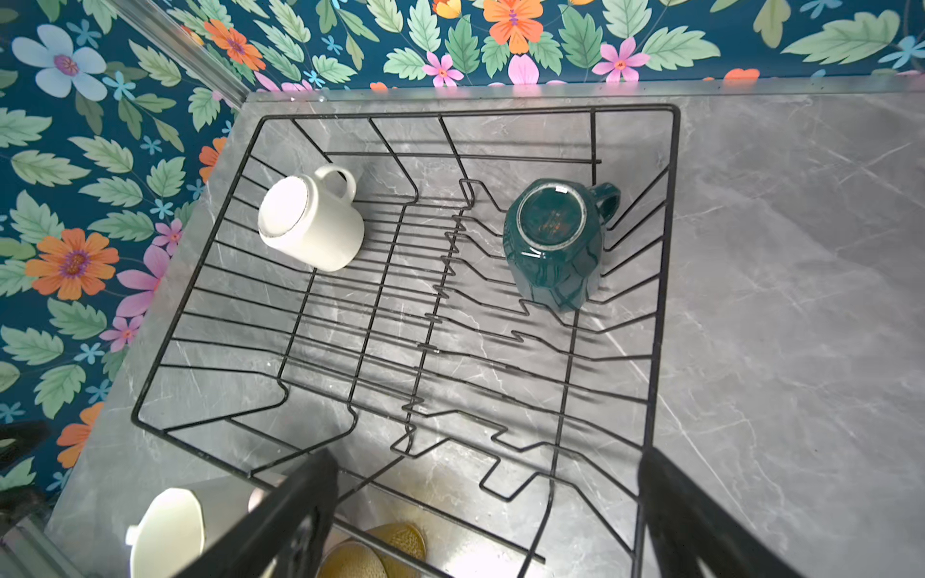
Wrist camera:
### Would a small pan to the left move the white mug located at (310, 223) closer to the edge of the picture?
no

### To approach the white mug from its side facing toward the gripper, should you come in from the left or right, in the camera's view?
right

